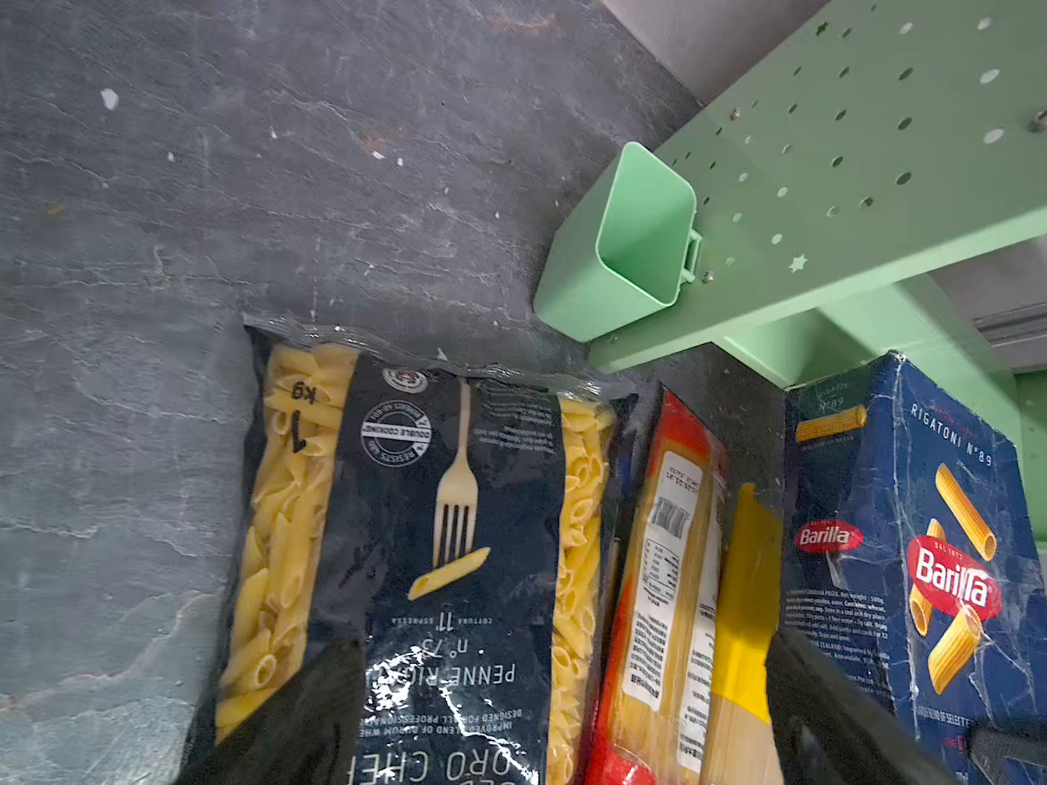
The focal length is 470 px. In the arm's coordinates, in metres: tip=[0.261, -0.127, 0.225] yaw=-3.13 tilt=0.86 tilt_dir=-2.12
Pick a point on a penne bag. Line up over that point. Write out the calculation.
Penne bag: at (432, 527)
Going straight down, the gripper lands at: (401, 589)
Offset right in the picture ≈ 0.011 m
Offset up in the picture ≈ 0.024 m
Picture right, in the arm's axes = (cos(yaw), sin(yaw)) = (cos(-3.13), sin(-3.13)) = (-1.000, -0.012)
Picture up, in the arm's axes = (-sin(yaw), cos(yaw)) = (0.012, -1.000)
Move = offset right × picture right + offset up × picture up = 0.011 × (-1.000, -0.012) + 0.024 × (0.012, -1.000) = (-0.011, -0.024) m
New position = tip + move = (0.261, -0.127) + (-0.011, -0.024) = (0.250, -0.151) m
Length of the move = √((-0.011)² + (-0.024)²) = 0.026 m
Already lined up (within 0.02 m)? 0.026 ≥ 0.02, so no
